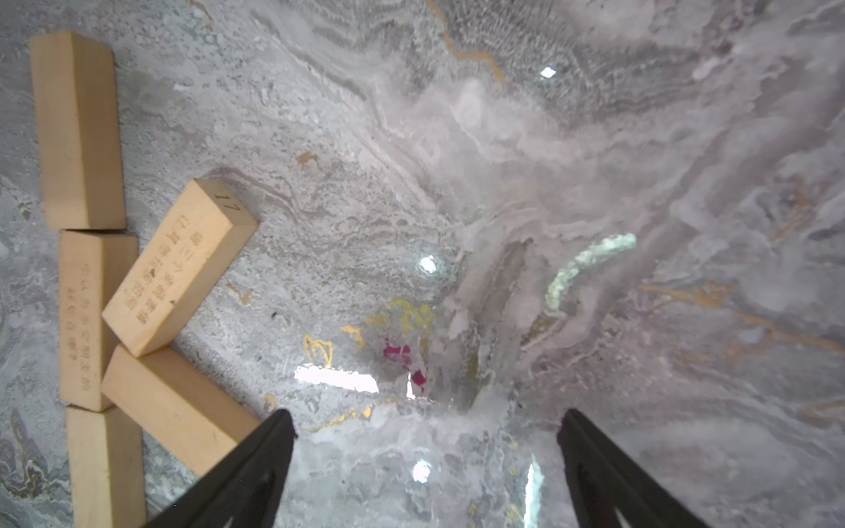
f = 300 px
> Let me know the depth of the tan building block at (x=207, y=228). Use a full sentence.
The camera is separated from the tan building block at (x=207, y=228) by 115 millimeters.
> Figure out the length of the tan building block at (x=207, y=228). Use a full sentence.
The overall length of the tan building block at (x=207, y=228) works out to 79 millimeters.
